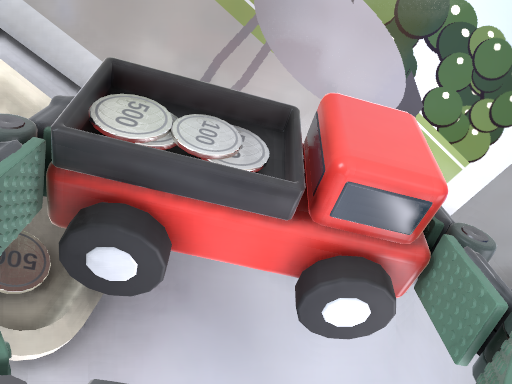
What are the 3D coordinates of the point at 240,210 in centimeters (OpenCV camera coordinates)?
(-0.5, 0.6, 13.3)

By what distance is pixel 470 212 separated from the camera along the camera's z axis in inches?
15.79

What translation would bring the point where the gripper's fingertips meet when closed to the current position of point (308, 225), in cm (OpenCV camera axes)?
(2.0, 1.7, -3.4)

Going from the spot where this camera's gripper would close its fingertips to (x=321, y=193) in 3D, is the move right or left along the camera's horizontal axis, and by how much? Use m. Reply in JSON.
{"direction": "right", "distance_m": 0.023}

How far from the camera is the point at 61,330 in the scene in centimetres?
14.4

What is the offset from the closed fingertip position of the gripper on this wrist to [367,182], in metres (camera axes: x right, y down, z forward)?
(0.035, 0.003, -0.046)

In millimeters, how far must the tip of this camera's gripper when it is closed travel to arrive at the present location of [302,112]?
98

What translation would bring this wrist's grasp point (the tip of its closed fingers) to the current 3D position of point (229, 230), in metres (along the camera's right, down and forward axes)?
(-0.005, 0.018, -0.035)

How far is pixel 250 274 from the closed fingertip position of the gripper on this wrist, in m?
0.097

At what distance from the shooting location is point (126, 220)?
0.124 meters

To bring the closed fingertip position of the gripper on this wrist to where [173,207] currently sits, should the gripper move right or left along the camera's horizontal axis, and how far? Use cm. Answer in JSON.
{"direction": "left", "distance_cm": 2.2}

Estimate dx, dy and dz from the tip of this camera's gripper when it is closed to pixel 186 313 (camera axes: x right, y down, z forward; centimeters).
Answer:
(-2.9, 6.3, 3.3)

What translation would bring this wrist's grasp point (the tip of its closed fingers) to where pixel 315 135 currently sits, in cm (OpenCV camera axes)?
(2.4, -1.3, -2.0)

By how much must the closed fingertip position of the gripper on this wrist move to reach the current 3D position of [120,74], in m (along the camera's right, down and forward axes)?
(-0.046, -0.036, -0.014)

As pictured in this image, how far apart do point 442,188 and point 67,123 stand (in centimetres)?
10.8

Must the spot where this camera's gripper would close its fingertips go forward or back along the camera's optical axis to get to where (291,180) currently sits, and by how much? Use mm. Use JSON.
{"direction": "back", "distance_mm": 36}

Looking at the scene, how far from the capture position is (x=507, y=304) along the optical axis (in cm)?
11.6

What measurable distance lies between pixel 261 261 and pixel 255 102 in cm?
5.9

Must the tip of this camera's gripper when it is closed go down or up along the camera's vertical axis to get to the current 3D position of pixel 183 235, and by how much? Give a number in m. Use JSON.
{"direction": "down", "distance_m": 0.020}

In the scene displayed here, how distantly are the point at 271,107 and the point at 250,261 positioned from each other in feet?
0.190
